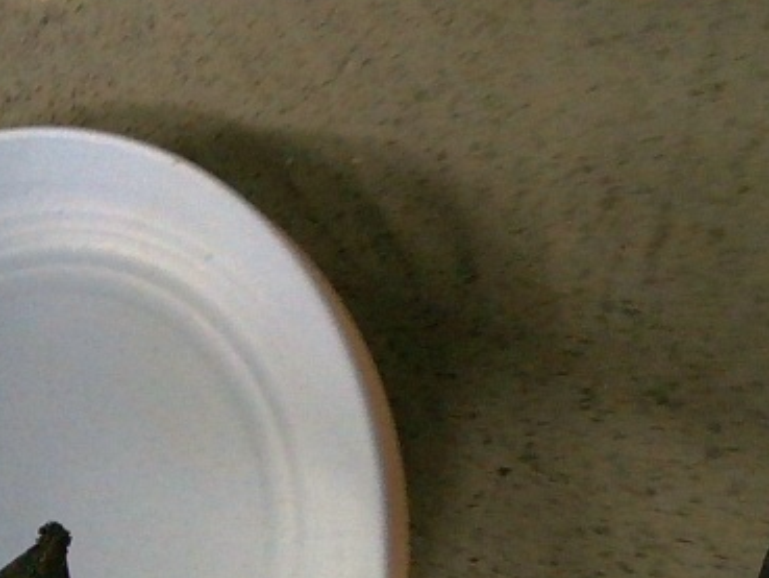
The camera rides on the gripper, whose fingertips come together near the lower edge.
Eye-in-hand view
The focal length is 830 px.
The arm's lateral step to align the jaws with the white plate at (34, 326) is 99 millimetres to the left.
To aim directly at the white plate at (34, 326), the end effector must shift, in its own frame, down.
